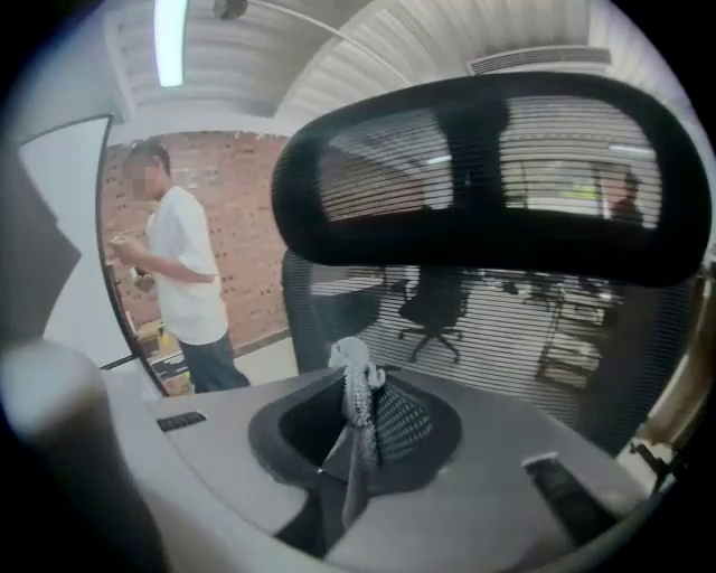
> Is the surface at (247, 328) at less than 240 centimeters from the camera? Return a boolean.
True
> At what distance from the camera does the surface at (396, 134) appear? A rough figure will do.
9 centimeters
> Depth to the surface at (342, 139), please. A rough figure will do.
11 centimeters
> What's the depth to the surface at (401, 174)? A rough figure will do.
10 centimeters
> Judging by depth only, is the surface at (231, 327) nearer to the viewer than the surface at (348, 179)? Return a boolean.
False
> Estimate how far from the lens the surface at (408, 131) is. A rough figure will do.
9 centimeters
